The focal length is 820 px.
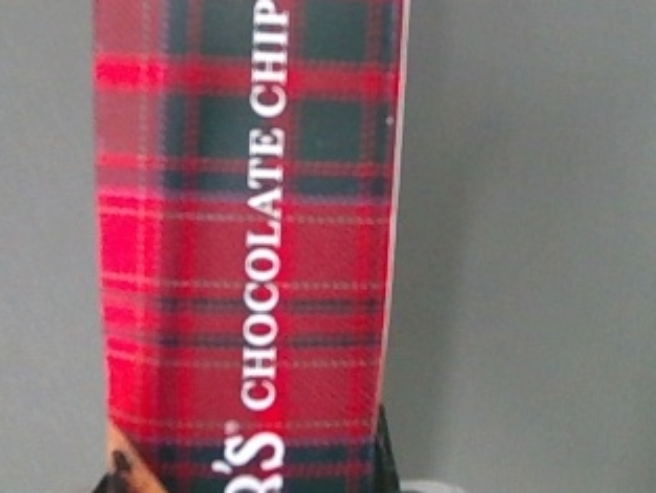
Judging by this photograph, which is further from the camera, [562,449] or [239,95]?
[562,449]

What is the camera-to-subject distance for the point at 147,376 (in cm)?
9.8

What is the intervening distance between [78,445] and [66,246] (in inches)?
2.48

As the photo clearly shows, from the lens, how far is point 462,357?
283mm

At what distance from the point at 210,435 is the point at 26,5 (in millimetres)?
193

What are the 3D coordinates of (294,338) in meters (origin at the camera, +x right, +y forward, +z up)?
(-0.004, 0.098, -0.011)

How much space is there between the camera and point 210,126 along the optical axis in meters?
0.092

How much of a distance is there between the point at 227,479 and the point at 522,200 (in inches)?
8.09

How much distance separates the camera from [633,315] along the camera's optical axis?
299mm

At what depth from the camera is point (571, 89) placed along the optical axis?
288 mm

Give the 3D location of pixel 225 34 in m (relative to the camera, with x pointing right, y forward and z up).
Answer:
(-0.012, 0.089, 0.024)

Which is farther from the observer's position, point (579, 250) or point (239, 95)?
point (579, 250)

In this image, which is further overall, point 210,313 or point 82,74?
point 82,74

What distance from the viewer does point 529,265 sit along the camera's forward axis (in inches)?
11.33

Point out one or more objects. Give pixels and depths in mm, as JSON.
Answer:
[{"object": "red cookie box", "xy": [256, 143], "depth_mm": 93}]

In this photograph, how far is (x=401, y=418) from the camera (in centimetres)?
27.9

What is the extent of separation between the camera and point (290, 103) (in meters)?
0.092
